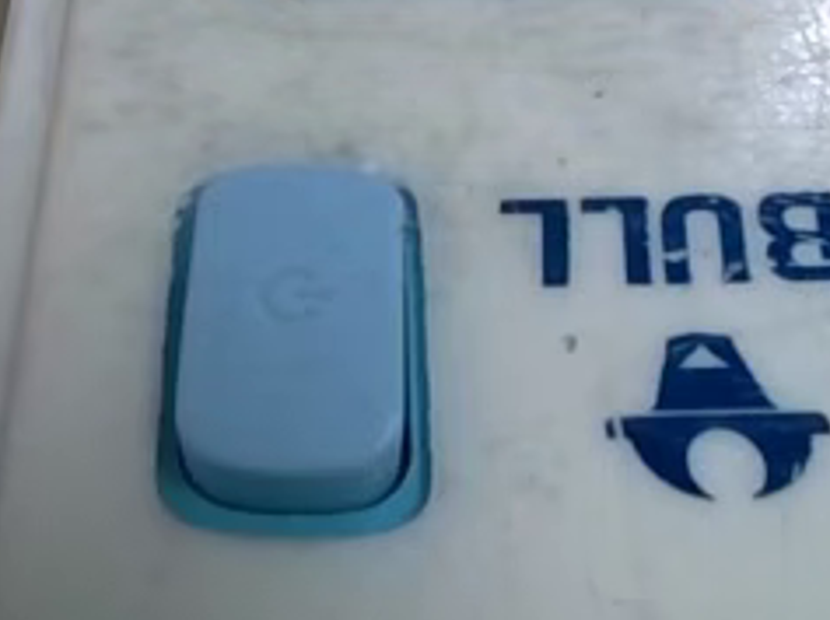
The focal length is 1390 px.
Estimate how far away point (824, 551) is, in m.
0.06
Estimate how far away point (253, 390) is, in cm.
6.4
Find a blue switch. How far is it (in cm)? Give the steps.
Position in the image: (292, 348)
Endpoints: (294, 166), (294, 534)
Apparent span = 534 - 166 = 368 px
Actual span ~ 1.8 cm
Distance = focal length * actual span / apparent span = 1390 * 1.8 / 368 = 6.8 cm
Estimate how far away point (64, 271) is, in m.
0.07
